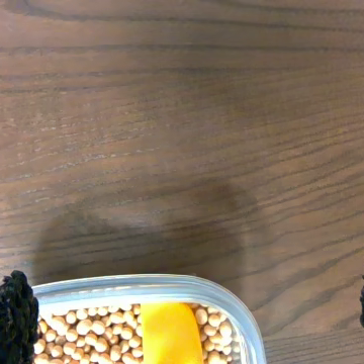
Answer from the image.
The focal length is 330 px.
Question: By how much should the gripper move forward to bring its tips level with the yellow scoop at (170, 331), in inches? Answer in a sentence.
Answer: Along where the gripper points, the separation between its tips and the yellow scoop at (170, 331) is 1.9 inches.

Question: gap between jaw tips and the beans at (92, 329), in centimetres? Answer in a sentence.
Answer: From the end effector fingertips to the beans at (92, 329) it is 10.8 centimetres.

